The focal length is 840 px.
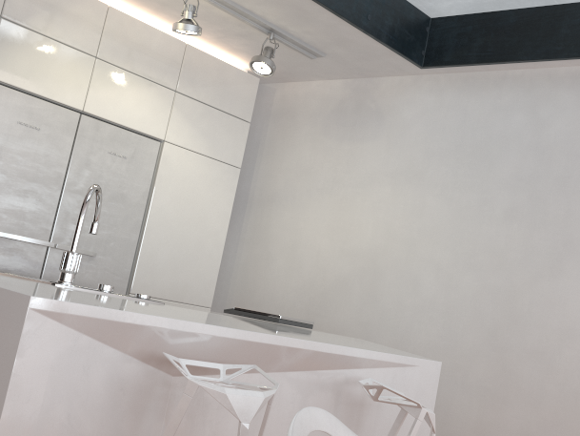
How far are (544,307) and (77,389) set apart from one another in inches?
97.0

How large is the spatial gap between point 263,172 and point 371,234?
1085 mm

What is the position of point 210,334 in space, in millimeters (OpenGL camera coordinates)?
(-264, -392, -2903)

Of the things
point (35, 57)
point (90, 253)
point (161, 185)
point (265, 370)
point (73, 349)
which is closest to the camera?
point (73, 349)

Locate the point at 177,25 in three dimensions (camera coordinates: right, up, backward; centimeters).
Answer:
(-56, 96, -426)

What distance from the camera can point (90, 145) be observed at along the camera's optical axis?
187 inches

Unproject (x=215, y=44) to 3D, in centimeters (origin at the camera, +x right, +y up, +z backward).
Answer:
(-46, 108, -529)

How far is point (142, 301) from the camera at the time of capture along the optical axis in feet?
10.8

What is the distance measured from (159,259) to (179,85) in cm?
105

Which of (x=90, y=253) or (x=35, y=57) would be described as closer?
(x=35, y=57)

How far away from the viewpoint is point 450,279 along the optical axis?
4.58 metres

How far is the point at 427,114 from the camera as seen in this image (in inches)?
194

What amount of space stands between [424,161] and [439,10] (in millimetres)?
870

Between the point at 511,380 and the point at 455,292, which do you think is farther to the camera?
the point at 455,292

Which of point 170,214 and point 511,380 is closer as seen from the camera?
point 511,380

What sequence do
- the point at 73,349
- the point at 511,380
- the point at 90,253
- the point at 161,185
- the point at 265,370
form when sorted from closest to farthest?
the point at 73,349, the point at 265,370, the point at 511,380, the point at 90,253, the point at 161,185

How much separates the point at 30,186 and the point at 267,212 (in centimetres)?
165

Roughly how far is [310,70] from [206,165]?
900 mm

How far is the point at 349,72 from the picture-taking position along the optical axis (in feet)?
17.3

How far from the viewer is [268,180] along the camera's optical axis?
5.72 meters

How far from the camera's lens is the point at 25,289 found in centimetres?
259

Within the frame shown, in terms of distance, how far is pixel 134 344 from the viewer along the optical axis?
2742mm

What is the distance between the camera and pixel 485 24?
15.1 ft
